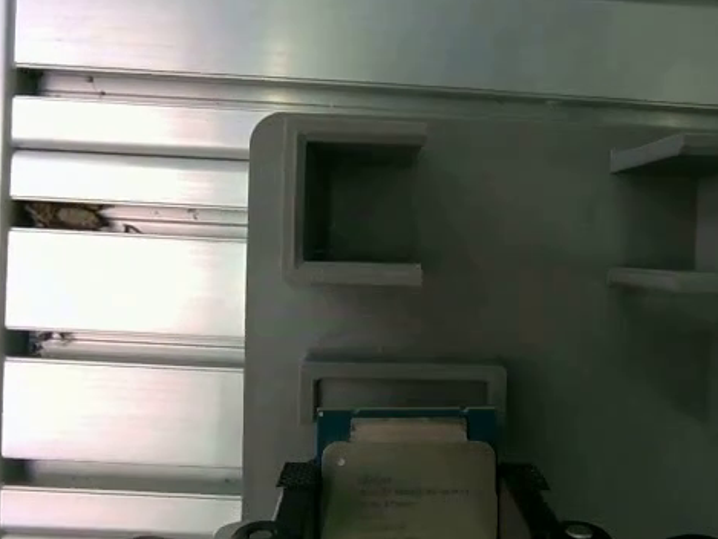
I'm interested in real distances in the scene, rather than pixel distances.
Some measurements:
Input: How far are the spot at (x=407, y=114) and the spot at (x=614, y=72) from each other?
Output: 2.6 inches.
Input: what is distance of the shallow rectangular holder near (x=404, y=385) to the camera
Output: 6.6 inches.
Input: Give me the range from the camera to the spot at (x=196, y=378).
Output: 7.3 inches.
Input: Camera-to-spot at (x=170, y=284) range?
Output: 7.3 inches.
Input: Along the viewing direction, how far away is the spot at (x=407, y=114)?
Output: 7.2 inches.
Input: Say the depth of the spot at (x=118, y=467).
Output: 7.4 inches.
